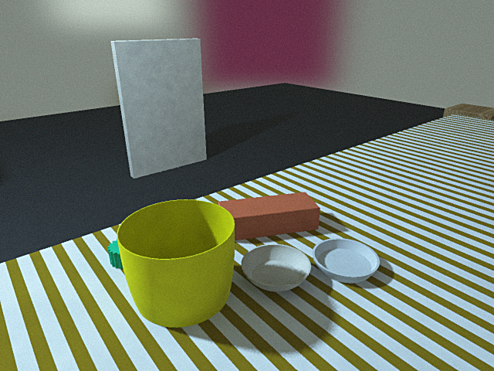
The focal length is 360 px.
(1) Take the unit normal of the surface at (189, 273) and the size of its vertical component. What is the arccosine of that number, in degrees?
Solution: approximately 89°
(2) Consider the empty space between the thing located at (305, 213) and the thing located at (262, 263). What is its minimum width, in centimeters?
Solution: approximately 5 centimeters
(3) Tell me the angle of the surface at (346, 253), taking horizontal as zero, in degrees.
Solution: approximately 1°
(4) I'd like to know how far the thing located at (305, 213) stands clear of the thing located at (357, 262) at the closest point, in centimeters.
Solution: approximately 5 centimeters
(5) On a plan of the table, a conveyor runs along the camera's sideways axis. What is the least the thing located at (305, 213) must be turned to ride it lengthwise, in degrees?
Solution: approximately 13°
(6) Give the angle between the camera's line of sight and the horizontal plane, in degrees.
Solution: approximately 24°
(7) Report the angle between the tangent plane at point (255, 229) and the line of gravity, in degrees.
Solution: approximately 0°
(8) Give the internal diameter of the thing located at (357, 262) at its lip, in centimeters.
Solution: approximately 8 centimeters
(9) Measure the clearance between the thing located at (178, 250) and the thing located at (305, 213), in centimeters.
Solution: approximately 5 centimeters
